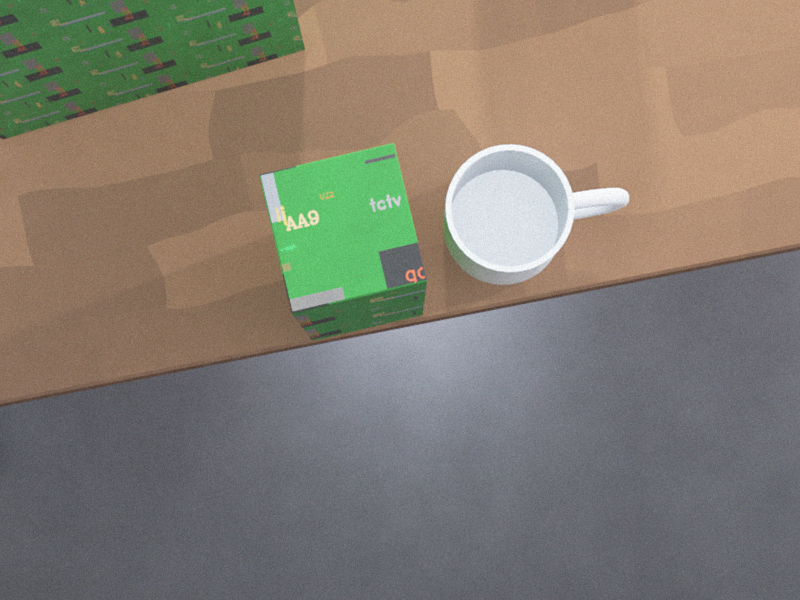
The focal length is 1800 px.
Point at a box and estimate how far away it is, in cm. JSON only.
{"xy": [346, 242], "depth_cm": 90.0}
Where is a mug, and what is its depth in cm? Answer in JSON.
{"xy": [515, 213], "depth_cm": 111.1}
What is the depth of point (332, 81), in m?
1.12
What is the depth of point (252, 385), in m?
1.88
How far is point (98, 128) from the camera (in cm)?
112.0
